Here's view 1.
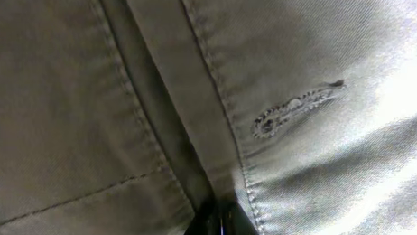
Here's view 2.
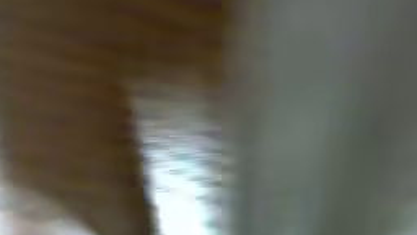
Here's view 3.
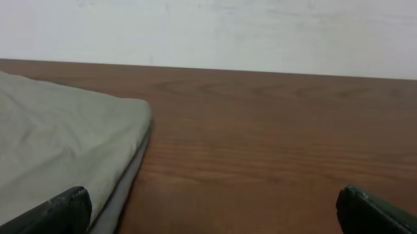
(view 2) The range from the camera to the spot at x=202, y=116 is 9.3 cm.
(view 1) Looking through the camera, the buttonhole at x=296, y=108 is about 8.0 cm away.
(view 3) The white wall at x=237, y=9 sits 54.8 cm from the camera.
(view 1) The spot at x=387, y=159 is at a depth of 8.9 cm.
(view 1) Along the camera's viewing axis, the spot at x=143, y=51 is 7.5 cm out.
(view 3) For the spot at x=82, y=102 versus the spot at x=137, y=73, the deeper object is the spot at x=137, y=73.
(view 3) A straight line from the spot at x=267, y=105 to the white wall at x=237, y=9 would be 22.0 cm long.
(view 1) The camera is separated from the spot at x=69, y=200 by 8.6 cm.
